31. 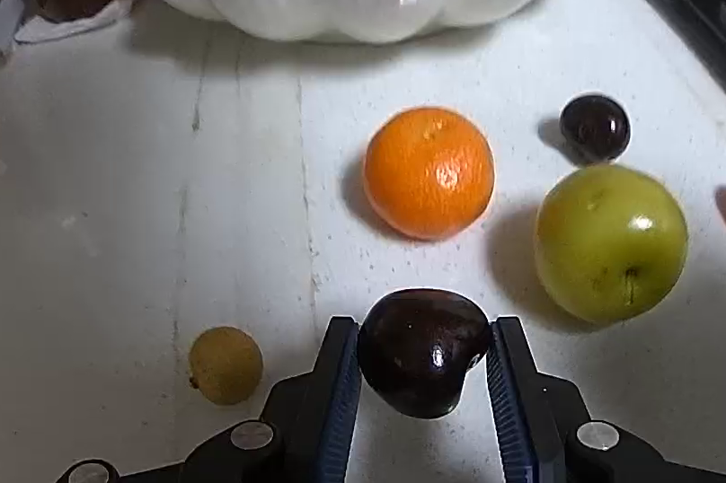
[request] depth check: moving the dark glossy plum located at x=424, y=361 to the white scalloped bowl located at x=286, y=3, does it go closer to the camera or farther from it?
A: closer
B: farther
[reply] B
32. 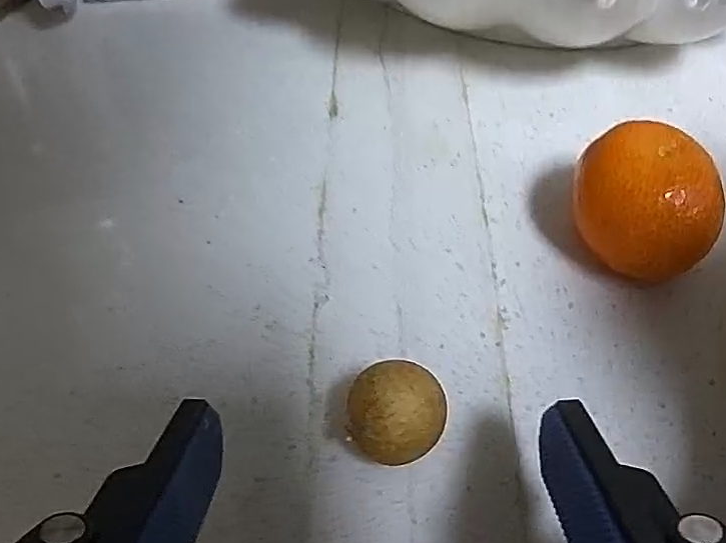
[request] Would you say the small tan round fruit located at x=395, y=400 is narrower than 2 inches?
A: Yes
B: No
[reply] A
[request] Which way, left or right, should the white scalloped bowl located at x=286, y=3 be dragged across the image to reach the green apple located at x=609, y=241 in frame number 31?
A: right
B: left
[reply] A
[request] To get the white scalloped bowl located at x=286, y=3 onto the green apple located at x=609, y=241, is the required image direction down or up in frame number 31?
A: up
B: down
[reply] B
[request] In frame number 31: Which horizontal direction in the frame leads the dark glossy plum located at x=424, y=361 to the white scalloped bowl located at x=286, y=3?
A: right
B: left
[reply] B
